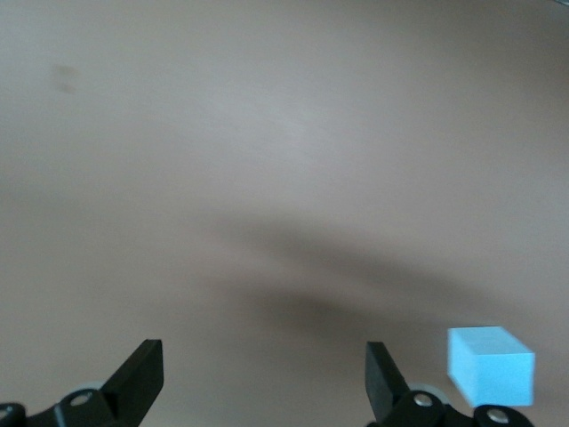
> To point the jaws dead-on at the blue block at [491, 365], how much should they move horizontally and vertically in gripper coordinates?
0.213 m to the right / 0.100 m down
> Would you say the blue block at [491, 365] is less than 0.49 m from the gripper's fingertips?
yes
